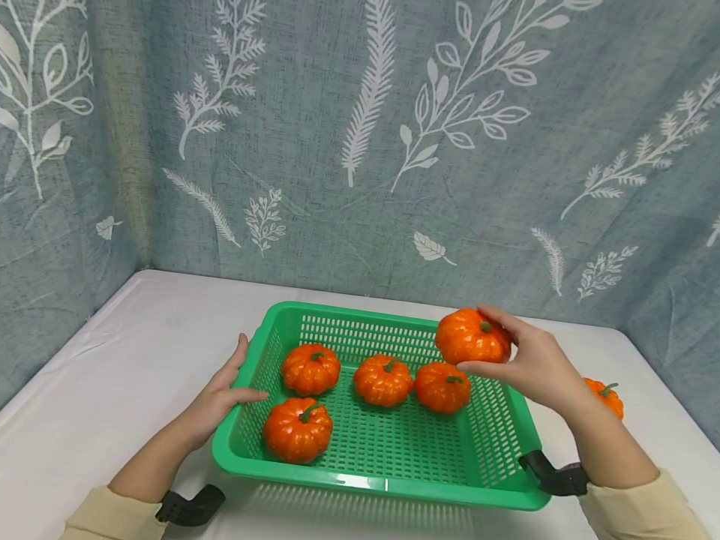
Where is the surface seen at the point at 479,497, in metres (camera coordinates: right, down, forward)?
(0.118, 0.249, 0.368)

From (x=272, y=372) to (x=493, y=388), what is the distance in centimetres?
30.7

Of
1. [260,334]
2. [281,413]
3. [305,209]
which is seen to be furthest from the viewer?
[305,209]

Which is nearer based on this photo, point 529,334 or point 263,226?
point 529,334

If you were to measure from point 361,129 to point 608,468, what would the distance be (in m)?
0.506

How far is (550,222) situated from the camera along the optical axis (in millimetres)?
637

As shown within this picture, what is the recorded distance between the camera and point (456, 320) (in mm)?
423

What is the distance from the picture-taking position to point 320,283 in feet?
2.396

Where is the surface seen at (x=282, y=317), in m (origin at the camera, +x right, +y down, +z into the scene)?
(-0.110, 0.075, 0.525)

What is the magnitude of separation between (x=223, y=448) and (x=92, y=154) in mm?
434

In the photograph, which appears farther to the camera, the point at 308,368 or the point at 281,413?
the point at 308,368

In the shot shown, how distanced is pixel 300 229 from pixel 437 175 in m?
0.250

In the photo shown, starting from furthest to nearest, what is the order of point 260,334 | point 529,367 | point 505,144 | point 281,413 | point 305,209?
1. point 305,209
2. point 505,144
3. point 260,334
4. point 281,413
5. point 529,367

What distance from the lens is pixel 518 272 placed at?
2.310 ft

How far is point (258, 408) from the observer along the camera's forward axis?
17.99 inches

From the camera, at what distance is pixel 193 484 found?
1.349 ft

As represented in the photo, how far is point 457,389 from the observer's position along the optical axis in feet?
1.703

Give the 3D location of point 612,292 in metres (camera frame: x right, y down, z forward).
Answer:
(0.486, 0.048, 0.719)

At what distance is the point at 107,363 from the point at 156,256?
0.253 meters

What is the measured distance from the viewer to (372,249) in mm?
682

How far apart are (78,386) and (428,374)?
47.3cm

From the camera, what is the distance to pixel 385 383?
20.17 inches

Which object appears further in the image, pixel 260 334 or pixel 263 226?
pixel 263 226
